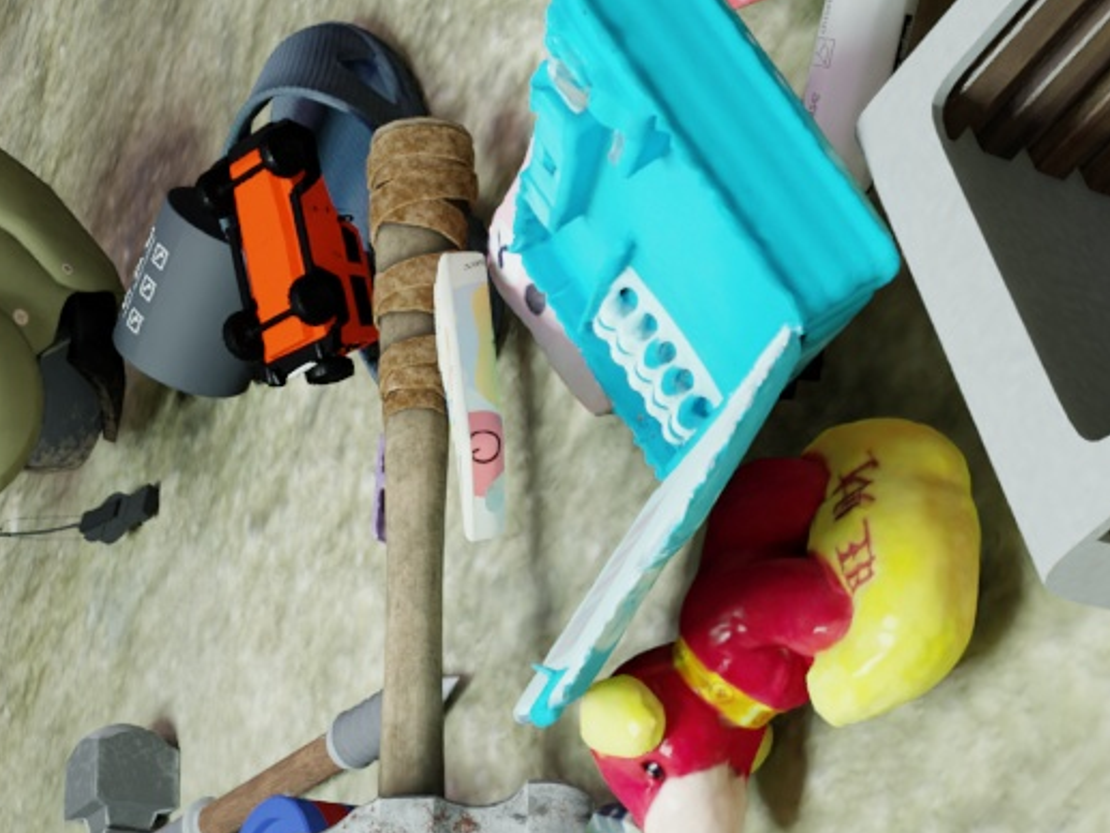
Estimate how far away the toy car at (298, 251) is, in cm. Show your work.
Edges: (266, 124), (312, 384)
True size ~ 10.2 cm
Size in the image = sqrt((312 - 266)**2 + (384 - 124)**2) = 264 px
Focal length ~ 1970 px
Distance = focal length * true size / size in the image = 1970 * 10.2 / 264 = 76.1 cm
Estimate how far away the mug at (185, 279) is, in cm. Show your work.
Edges: (178, 186), (227, 398)
True size ~ 10.6 cm
Size in the image = sqrt((227 - 178)**2 + (398 - 186)**2) = 218 px
Distance = focal length * true size / size in the image = 1970 * 10.6 / 218 = 95.8 cm
